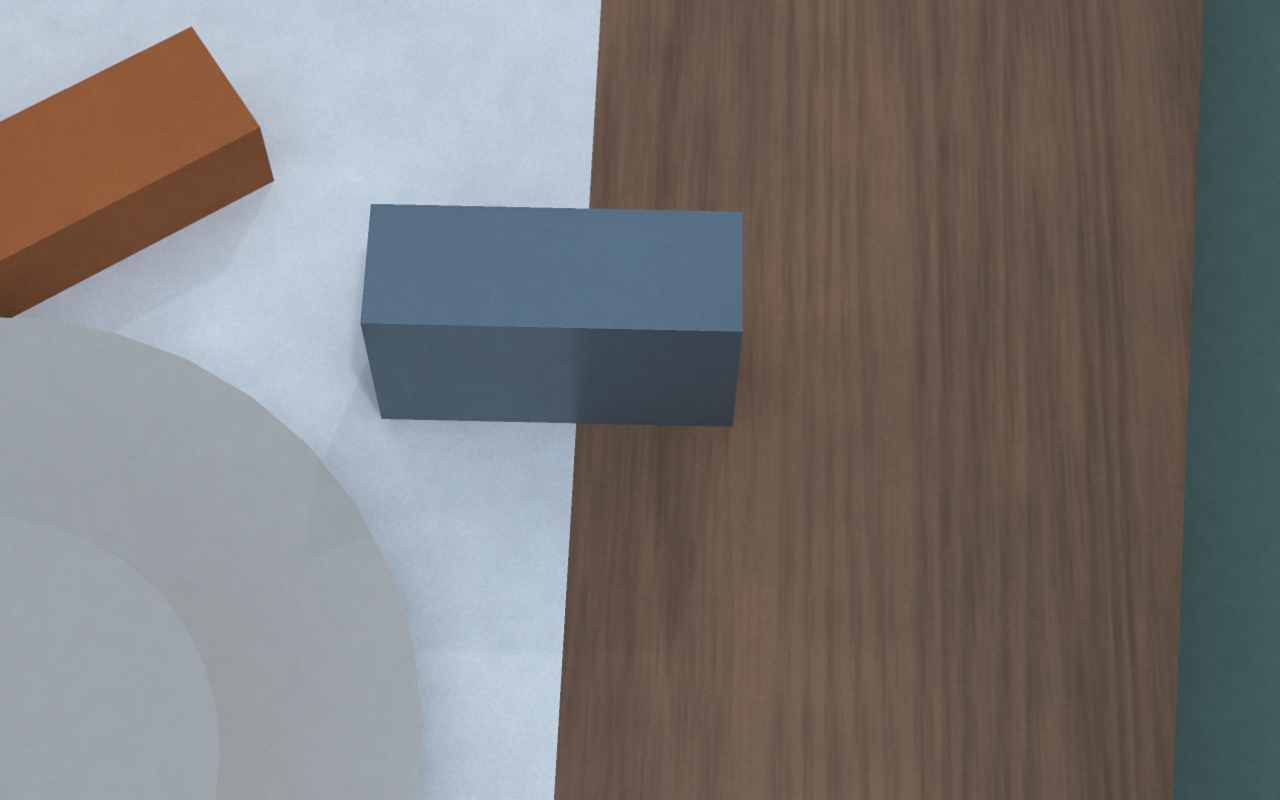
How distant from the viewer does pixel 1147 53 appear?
600 millimetres

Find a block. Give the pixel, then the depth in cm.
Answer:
[554,314], 50.5 cm

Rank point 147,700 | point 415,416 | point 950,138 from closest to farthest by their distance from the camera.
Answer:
point 147,700, point 415,416, point 950,138

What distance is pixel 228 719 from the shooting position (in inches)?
20.03

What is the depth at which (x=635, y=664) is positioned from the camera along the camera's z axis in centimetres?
52.0

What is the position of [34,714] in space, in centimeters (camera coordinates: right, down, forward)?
(-14.0, 7.2, 51.0)

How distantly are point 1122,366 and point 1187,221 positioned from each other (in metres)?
0.048

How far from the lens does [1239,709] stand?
1.486 ft

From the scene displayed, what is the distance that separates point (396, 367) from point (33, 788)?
12.7 cm

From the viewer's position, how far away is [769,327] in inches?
22.09

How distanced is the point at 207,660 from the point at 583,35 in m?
0.200

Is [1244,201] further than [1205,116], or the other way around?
[1205,116]

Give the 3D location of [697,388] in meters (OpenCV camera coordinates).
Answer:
(0.014, -0.003, 0.530)

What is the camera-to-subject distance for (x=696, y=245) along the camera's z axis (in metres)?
0.514

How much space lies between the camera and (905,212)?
1.891 ft

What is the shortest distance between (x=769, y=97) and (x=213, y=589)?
19.8 centimetres

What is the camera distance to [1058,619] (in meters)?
0.526
